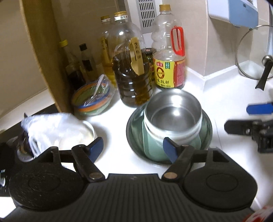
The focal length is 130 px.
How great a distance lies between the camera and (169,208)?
0.04 meters

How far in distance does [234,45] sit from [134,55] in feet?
1.40

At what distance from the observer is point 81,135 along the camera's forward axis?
0.25 m

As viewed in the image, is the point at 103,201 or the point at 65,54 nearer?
the point at 103,201

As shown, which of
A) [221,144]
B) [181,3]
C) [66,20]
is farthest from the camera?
[66,20]

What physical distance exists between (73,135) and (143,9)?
48.6 centimetres

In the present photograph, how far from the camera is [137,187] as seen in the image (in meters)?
0.05

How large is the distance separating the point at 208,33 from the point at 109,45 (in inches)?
11.34

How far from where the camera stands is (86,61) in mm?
476

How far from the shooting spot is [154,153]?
0.25m

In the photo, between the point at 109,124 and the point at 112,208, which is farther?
the point at 109,124

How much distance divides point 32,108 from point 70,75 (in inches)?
10.77

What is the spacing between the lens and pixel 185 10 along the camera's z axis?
12.01 inches

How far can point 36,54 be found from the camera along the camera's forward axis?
187 millimetres

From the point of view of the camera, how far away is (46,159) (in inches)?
2.76

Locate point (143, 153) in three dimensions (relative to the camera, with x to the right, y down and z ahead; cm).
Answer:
(2.0, 10.3, 26.0)

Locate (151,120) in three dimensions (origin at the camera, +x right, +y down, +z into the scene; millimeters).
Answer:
(30, 26, 231)

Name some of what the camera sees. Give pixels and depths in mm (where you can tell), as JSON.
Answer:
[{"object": "striped bowl", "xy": [93, 104], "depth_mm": 357}, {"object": "wide steel basin", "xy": [208, 126], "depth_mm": 260}, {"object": "green plate", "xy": [150, 146]}, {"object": "shiny round steel bowl", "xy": [173, 113]}, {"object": "white counter", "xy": [221, 102], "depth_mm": 354}, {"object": "white bowl", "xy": [172, 136]}]
